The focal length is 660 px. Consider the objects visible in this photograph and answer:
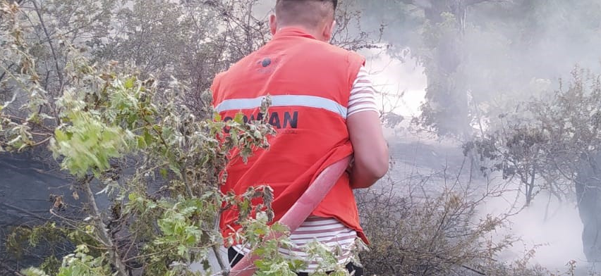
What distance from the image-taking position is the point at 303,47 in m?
2.38

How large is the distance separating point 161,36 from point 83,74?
5.08 m

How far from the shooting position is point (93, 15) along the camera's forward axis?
6.43 m

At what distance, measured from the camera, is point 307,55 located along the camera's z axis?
2347mm

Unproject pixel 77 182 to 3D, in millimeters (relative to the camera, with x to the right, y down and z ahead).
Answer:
(-502, 102, 1567)

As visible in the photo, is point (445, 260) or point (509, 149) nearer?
point (445, 260)

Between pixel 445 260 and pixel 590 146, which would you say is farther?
pixel 590 146

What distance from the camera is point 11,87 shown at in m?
5.77

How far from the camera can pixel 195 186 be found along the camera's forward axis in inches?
64.3

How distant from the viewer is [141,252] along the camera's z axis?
2.13m

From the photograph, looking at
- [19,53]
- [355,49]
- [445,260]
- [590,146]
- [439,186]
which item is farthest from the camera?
[439,186]

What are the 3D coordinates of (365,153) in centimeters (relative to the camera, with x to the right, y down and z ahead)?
(23, 5, 226)

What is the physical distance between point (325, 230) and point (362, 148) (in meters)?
0.31

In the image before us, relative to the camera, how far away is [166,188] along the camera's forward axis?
1705 mm

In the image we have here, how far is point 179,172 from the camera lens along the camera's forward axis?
5.21ft

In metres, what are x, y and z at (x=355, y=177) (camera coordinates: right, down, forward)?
(0.20, 0.14, 2.34)

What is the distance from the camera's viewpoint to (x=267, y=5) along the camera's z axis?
1278 cm

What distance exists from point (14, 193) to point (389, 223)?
282cm

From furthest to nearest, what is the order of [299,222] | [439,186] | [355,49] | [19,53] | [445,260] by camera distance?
1. [439,186]
2. [355,49]
3. [445,260]
4. [299,222]
5. [19,53]

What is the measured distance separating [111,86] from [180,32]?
5.10 meters

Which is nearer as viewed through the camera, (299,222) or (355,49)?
(299,222)

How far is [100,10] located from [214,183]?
5.09 metres

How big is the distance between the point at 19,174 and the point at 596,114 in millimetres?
5788
